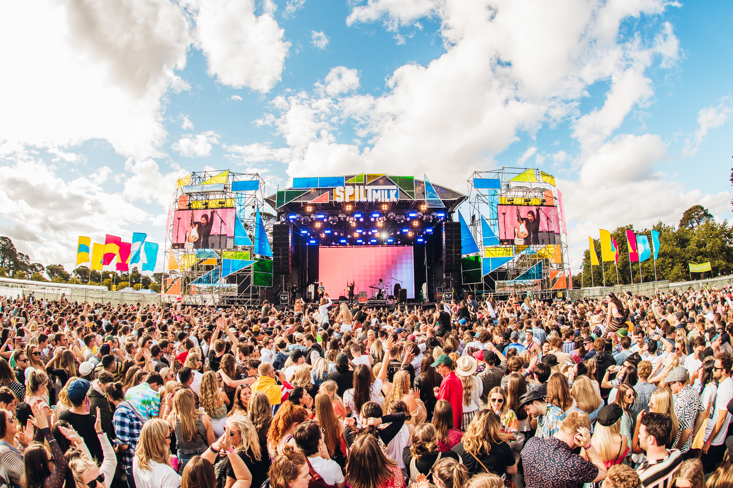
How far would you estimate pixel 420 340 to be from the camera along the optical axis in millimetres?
7043

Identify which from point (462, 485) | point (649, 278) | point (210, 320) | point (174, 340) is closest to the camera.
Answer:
point (462, 485)

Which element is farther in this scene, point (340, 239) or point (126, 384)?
point (340, 239)

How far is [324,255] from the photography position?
92.0ft

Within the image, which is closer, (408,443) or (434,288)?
(408,443)

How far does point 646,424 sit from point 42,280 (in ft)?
273

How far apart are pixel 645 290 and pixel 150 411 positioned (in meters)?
32.5

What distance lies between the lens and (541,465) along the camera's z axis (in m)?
2.56

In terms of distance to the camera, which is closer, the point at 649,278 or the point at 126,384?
the point at 126,384

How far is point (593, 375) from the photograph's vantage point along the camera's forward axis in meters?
4.56

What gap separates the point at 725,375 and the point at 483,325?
4.47 m

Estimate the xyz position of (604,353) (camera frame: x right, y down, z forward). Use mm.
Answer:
(3156, 1449, 4926)

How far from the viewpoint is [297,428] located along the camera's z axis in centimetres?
262

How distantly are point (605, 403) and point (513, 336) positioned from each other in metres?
2.29

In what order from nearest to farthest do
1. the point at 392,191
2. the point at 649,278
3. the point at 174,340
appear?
the point at 174,340 → the point at 392,191 → the point at 649,278

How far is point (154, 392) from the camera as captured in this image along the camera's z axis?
12.0ft

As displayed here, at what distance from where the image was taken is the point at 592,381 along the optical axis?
3.75m

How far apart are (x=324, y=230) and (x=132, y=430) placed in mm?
21428

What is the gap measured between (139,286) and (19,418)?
60170 millimetres

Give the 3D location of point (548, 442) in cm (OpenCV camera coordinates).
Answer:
(129, 142, 264)

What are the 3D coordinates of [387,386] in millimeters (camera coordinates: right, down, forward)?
(241, 1644, 4273)

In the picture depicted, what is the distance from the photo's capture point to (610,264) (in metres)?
56.4

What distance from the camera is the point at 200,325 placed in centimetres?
935
